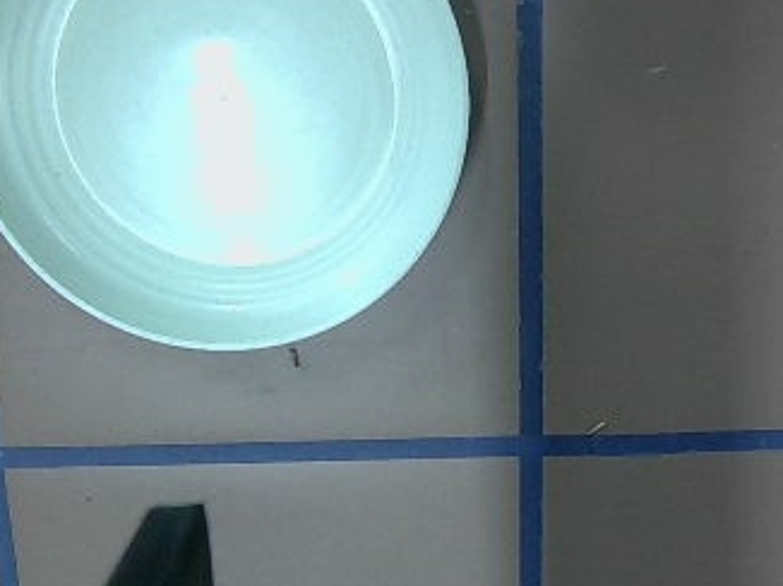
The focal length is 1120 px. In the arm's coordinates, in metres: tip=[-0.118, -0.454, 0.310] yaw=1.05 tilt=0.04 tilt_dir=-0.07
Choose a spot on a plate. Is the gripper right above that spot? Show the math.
Plate: pixel (210, 75)
Where the gripper would land: (496, 162)
Error right in the picture ≈ -0.113 m
Error up in the picture ≈ 0.038 m
Picture right, in the arm's axes = (cos(yaw), sin(yaw)) = (cos(1.05), sin(1.05)) = (0.498, 0.867)
Picture up, in the arm's axes = (-sin(yaw), cos(yaw)) = (-0.867, 0.498)
Move = error right · picture right + error up · picture up = -0.113 · (0.498, 0.867) + 0.038 · (-0.867, 0.498) = (-0.089, -0.079) m
Target = tip + move = (-0.118, -0.454) + (-0.089, -0.079) = (-0.207, -0.533) m
Length of the move = √((-0.089)² + (-0.079)²) = 0.119 m
Lined up (within 0.02 m)? 0.119 ≥ 0.02, so no
